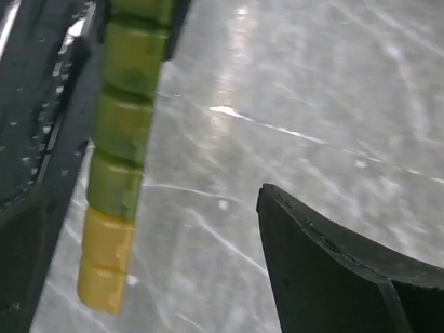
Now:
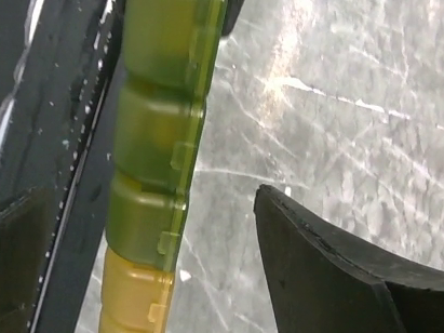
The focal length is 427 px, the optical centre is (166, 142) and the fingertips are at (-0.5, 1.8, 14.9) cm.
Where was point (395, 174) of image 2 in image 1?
[312, 190]
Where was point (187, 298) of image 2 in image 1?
[134, 301]
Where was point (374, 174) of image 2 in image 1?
[294, 189]
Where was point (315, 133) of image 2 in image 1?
[246, 154]
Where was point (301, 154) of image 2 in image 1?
[234, 172]
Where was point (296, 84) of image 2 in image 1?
[230, 112]
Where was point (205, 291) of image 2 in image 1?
[150, 294]
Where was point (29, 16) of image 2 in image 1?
out of view
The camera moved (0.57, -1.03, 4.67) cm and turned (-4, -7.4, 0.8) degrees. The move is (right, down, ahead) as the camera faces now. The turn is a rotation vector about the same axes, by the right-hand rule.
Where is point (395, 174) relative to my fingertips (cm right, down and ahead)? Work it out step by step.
In image 1: (312, 190)
Lens distortion: small, but there's too little parallax to triangulate reliably
Depth by eye ≈ 33.9 cm
Right of the camera ≈ 18.4 cm
Down from the camera ≈ 2.6 cm
Offset = (right, down, depth) - fingertips = (18.4, 2.6, 33.9) - (-0.5, 1.8, 14.9) = (18.9, 0.8, 19.0) cm
If I closed now, would that point be between the fingertips? no
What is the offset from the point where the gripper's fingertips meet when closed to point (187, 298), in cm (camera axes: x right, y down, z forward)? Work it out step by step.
In image 1: (134, 301)
Lens distortion: small
Corrected for the turn = (134, 301) rotated by (4, 7.4, -0.8) degrees = (191, 268)
Disparity in y = 268 - 298 = -30 px
Pixels from centre = 268 - 142 = 126 px
Depth = (focal length · move down - pixels from centre · move ahead) / disparity = (427 · (-1.03) - 126 · 4.67) / (-30) = (-439.81 - 588.42) / (-30) = -1028.23 / (-30) = 34.3 cm
Right of the camera = (x - centre x) · depth / focal length = (187 - 166) · 34.3 / 427 = 1.7 cm
Down from the camera = (y - centre y) · depth / focal length = (298 - 142) · 34.3 / 427 = 12.5 cm
Offset = (right, down, depth) - fingertips = (1.7, 12.5, 34.3) - (-0.5, 1.8, 14.9) = (2.2, 10.7, 19.4) cm
If I closed now, would that point be between the fingertips? no
